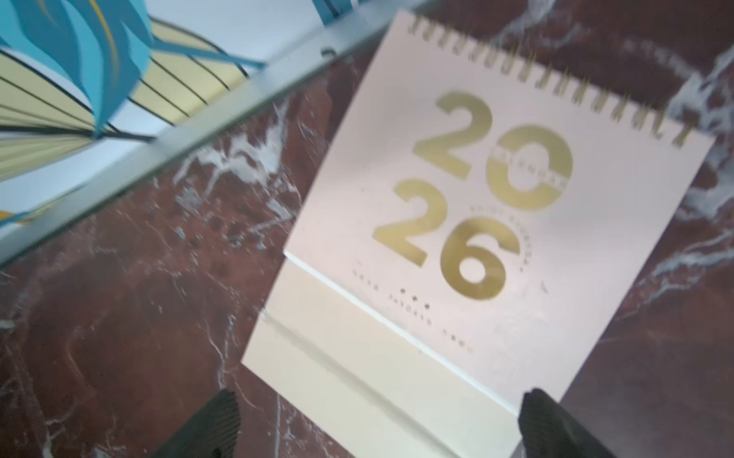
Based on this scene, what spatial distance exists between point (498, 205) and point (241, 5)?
0.176 m

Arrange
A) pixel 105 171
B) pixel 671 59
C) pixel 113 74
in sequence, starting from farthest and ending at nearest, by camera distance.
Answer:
pixel 105 171, pixel 113 74, pixel 671 59

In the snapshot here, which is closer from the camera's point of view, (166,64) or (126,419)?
(166,64)

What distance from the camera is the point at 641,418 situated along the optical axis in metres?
0.139

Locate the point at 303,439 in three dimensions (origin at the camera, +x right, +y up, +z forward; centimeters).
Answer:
(-3.9, -12.1, 19.4)

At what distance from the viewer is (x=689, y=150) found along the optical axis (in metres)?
0.129

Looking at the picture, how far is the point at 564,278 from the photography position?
14.6 centimetres

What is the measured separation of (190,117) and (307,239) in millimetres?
144

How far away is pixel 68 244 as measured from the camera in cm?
26.0

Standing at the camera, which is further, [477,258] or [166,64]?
[166,64]

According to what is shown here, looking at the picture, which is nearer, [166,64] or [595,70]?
[595,70]

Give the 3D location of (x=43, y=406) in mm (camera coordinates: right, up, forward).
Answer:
(-267, -138, 269)

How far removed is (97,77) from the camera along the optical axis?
19.2 centimetres

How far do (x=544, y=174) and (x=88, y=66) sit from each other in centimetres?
25.4

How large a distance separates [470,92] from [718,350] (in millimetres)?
155

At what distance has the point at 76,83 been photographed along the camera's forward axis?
0.623 ft

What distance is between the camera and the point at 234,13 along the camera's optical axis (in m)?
0.183

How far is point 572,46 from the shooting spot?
0.148 metres

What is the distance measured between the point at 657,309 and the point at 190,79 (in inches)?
11.55

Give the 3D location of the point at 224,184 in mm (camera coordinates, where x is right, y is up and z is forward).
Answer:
(-94, 28, 212)

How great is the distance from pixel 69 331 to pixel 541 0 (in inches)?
15.27

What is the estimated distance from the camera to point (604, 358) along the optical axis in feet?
0.469

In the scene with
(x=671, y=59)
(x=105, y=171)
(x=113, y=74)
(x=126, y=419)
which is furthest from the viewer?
(x=105, y=171)
